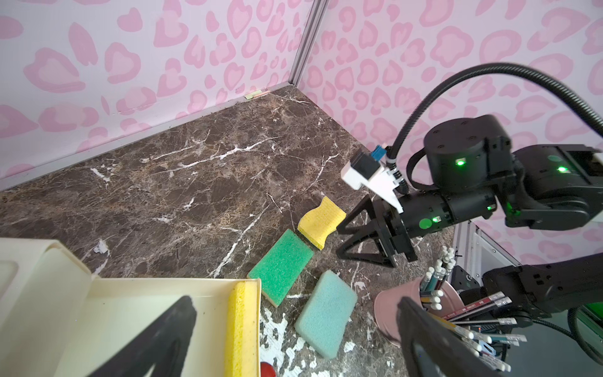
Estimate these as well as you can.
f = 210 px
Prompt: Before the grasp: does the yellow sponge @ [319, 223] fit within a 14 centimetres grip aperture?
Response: Yes

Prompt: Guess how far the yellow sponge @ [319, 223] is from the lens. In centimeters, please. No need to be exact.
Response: 44 centimetres

